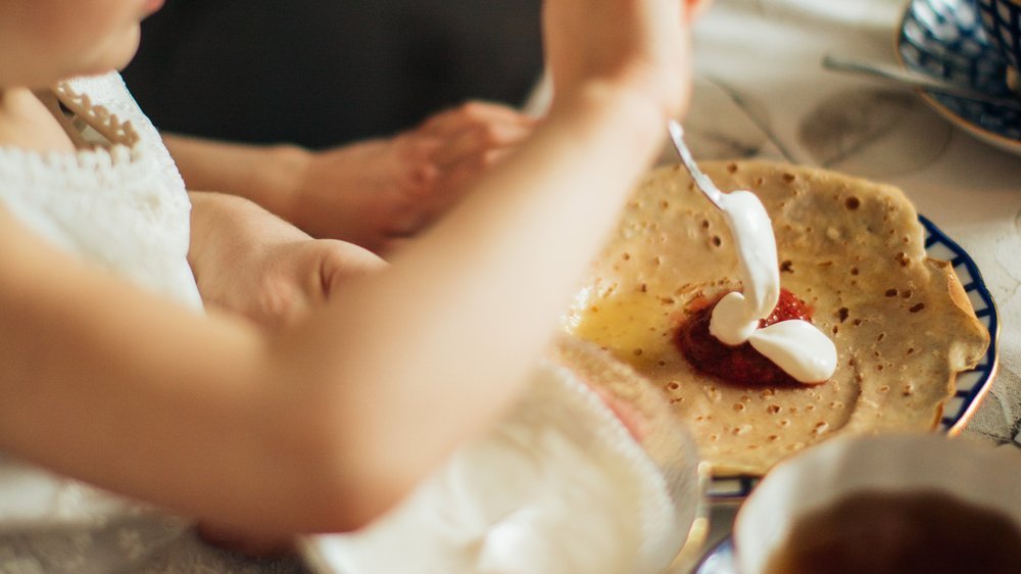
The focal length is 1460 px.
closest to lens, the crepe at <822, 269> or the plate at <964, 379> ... the plate
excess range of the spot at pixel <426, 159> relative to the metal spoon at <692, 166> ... 12 cm
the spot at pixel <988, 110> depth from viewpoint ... 73 cm
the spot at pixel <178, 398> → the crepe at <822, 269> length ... 34 cm
